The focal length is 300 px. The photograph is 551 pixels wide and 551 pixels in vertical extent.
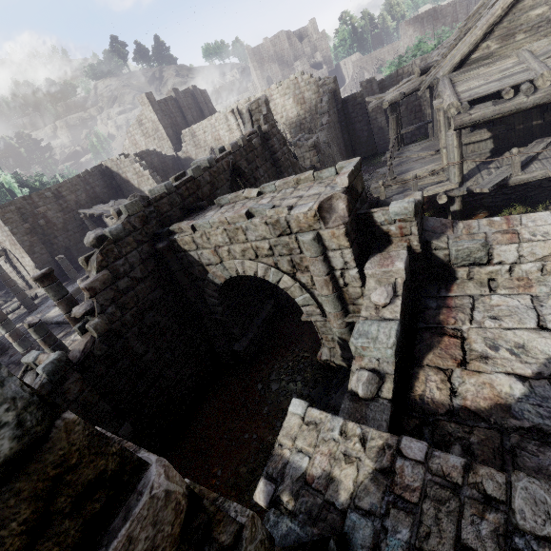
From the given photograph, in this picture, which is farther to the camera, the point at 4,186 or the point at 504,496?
the point at 4,186

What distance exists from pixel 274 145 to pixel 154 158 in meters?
23.4

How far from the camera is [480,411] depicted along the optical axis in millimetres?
4551

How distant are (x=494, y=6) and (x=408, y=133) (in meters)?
18.3

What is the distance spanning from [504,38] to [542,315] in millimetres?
10236

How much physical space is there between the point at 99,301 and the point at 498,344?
8.18 metres

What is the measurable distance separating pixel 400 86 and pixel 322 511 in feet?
63.9

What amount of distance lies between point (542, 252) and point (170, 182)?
9.26 metres

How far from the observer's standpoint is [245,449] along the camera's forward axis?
763 centimetres

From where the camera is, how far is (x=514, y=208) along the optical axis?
11911 millimetres

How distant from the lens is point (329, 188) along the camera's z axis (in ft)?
21.5

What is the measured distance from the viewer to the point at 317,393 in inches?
318

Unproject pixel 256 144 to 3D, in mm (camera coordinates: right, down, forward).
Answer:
(-906, -6196, 14045)

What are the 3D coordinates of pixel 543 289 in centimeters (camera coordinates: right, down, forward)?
(497, 24, 585)

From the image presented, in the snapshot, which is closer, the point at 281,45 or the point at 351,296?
the point at 351,296

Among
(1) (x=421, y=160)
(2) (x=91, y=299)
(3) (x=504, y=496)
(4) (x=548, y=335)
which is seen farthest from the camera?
(1) (x=421, y=160)

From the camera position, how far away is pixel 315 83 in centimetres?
2633

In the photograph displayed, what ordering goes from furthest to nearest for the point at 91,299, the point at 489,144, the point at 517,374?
the point at 489,144 > the point at 91,299 > the point at 517,374

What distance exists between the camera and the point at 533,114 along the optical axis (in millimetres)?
10685

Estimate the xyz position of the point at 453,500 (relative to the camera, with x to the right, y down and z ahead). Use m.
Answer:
(1.62, 2.04, 2.92)

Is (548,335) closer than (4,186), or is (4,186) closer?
(548,335)

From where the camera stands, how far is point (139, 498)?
4.34 feet

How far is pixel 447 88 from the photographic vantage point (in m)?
10.2
